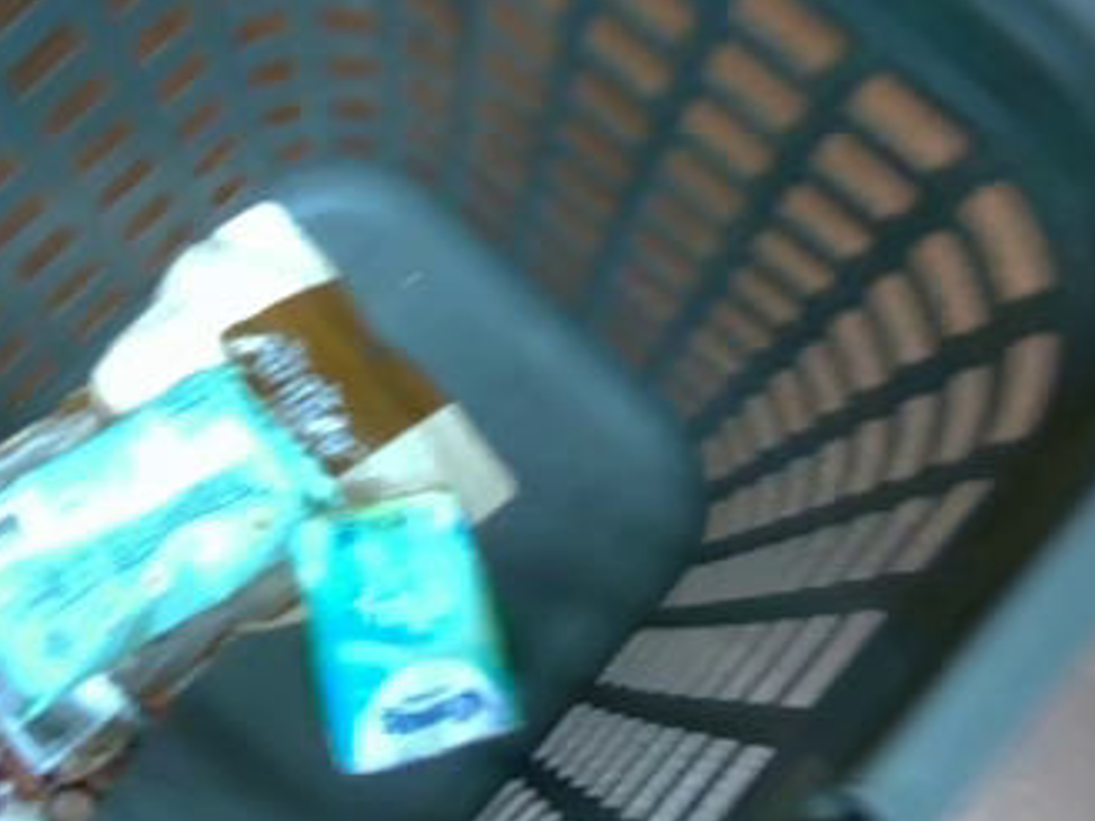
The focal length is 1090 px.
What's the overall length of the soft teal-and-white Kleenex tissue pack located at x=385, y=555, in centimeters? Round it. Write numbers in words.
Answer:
seven centimetres
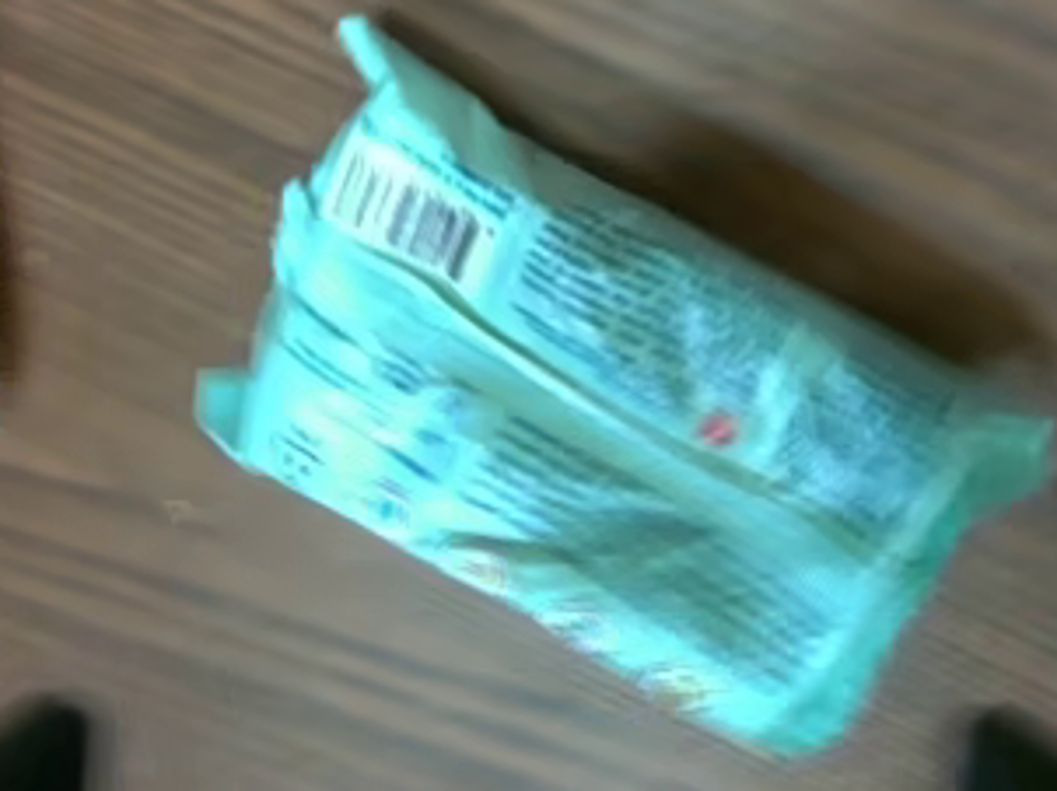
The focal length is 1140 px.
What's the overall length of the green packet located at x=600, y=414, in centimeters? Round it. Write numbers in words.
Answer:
twelve centimetres
